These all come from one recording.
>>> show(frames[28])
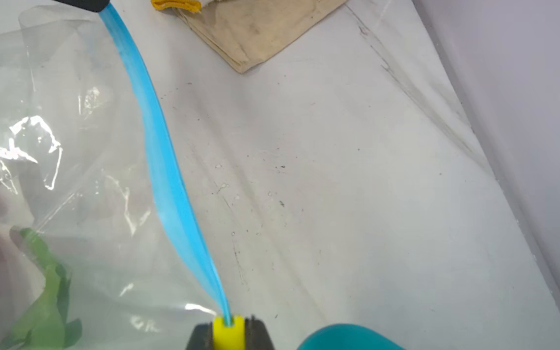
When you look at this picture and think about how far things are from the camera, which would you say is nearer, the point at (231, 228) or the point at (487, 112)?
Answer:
the point at (231, 228)
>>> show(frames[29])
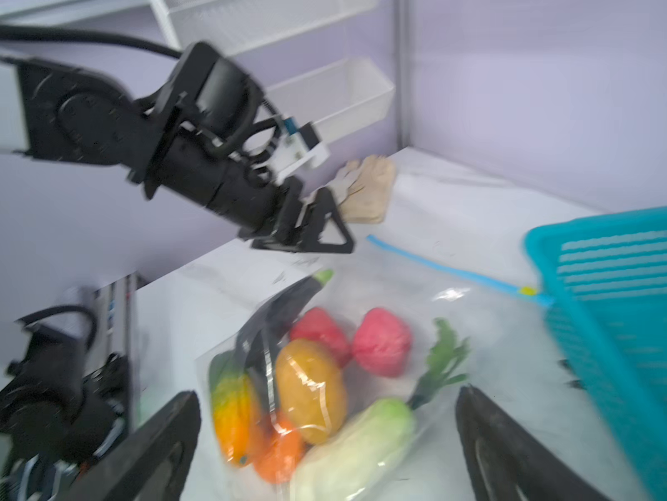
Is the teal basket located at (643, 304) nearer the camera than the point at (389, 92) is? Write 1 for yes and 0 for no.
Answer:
1
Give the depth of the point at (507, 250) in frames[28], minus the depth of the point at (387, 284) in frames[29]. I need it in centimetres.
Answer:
-8.6 centimetres
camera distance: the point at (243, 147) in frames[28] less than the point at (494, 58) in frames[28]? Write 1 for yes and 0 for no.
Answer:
1
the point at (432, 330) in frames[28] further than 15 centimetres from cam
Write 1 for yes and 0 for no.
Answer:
1
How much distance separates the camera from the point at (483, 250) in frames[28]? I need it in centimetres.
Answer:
33.7 centimetres
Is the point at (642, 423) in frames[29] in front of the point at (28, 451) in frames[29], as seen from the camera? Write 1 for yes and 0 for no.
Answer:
1
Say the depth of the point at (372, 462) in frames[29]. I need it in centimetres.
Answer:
24.0 centimetres
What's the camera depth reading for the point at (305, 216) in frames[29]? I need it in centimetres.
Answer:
27.8 centimetres
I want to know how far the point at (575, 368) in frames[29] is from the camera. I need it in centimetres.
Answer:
29.0 centimetres
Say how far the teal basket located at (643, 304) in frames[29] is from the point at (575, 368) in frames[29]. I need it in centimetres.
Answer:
13.0 centimetres
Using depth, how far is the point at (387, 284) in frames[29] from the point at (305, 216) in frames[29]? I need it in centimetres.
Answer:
20.5 centimetres
